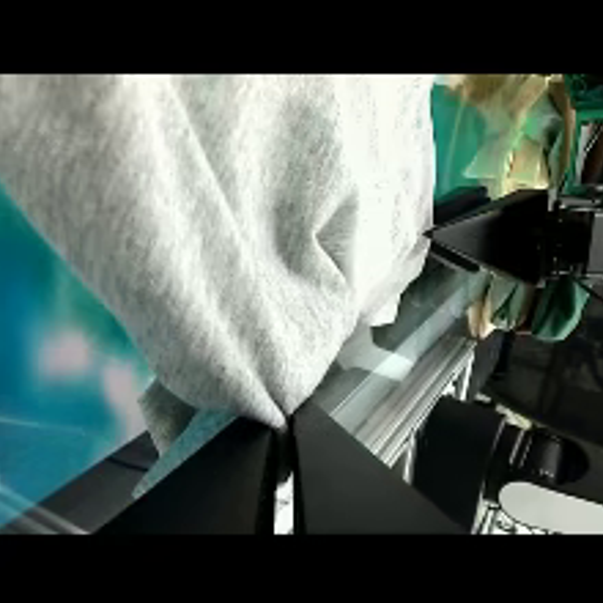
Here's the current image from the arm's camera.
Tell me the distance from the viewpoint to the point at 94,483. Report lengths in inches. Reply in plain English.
The point at 94,483 lies at roughly 9.9 inches from the camera.
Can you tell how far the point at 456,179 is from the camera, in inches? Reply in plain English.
Measured from the camera, the point at 456,179 is 24.3 inches away.
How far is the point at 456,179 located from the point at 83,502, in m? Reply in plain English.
The distance of the point at 456,179 from the point at 83,502 is about 0.473 metres.
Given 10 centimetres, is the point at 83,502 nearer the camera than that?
nope
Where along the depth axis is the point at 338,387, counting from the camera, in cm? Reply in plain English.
The range from the camera to the point at 338,387 is 48.1 centimetres.
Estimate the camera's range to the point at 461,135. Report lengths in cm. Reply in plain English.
The z-distance from the camera to the point at 461,135 is 58.7 centimetres.
